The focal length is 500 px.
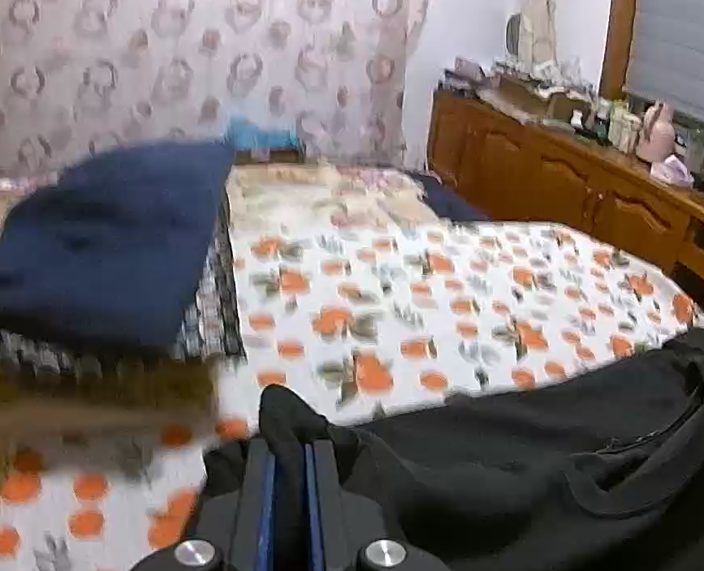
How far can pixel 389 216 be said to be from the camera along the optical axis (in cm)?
138.2

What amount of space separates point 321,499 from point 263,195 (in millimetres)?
1381

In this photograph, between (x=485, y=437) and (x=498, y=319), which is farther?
(x=498, y=319)

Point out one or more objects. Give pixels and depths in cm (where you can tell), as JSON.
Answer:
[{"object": "wooden cabinet", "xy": [582, 186], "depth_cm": 163.6}, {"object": "orange-print sheet", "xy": [428, 315], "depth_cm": 43.5}, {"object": "black garment", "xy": [558, 461]}]

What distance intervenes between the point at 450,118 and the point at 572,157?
2.697 feet

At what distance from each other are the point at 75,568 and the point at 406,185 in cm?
156.5

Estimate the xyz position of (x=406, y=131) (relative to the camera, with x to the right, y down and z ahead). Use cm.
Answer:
(28.7, -78.2, 245.2)

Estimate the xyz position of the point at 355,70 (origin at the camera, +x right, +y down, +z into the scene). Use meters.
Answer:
(0.035, -1.000, 2.178)

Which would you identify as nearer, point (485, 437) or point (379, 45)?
point (485, 437)

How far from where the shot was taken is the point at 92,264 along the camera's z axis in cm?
27.2

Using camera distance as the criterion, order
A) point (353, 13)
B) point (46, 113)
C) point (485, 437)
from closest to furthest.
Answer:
1. point (485, 437)
2. point (46, 113)
3. point (353, 13)

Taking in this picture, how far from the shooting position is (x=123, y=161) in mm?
361

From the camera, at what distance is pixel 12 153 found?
174.5 cm

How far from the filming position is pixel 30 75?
5.343 feet

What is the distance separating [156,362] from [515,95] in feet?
6.677

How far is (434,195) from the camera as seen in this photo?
5.227 ft

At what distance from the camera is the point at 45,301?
0.761ft

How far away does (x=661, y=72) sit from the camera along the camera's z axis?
1645 millimetres
